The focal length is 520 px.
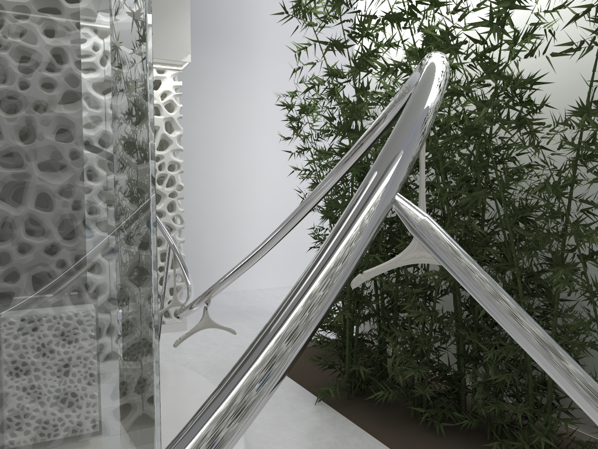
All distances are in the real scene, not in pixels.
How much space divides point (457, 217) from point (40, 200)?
9.03 ft

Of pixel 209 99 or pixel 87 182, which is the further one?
pixel 209 99

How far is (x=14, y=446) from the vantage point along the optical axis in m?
1.35

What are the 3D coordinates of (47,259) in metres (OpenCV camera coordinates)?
(-0.66, 0.09, 1.37)

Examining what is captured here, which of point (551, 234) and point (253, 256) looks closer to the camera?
point (253, 256)

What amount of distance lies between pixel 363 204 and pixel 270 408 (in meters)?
3.47

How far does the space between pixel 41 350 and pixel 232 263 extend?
7.56 m

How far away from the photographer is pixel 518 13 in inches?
151

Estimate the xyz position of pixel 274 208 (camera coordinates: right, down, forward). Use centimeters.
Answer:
(-43, -29, 923)

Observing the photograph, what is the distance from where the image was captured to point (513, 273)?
3359 mm

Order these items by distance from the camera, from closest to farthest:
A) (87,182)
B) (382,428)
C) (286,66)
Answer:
1. (87,182)
2. (382,428)
3. (286,66)

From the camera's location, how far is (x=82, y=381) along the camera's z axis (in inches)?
55.8

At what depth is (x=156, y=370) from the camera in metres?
1.51

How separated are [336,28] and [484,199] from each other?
23.8 ft

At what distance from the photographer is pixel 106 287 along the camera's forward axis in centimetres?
144

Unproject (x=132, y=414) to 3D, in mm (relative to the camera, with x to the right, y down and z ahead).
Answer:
(-475, 542, 1481)

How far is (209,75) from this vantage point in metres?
8.61

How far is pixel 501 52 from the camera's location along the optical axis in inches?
157

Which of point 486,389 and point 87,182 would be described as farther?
point 486,389

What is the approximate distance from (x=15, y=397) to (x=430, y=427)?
120 inches

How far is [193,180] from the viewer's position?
8553 millimetres

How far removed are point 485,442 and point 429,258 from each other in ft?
8.26

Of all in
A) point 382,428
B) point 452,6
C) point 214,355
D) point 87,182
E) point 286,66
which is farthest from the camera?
point 286,66
